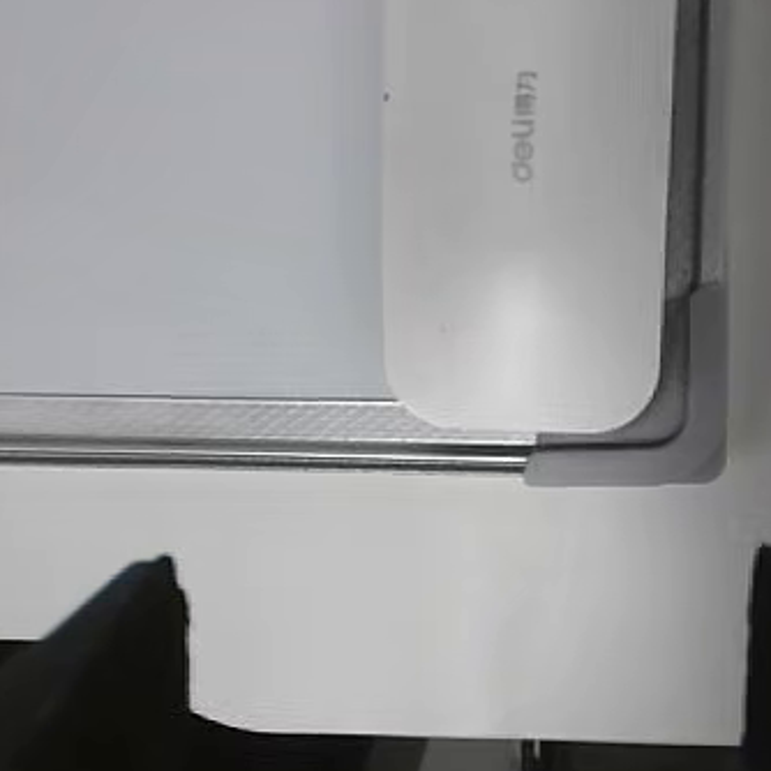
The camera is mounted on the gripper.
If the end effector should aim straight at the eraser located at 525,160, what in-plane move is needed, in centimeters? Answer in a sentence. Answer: Lining the jaws up with the eraser located at 525,160 requires a translation of 1.7 cm to the right and 1.6 cm up.
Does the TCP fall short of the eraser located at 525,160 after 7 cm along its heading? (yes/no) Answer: Yes.
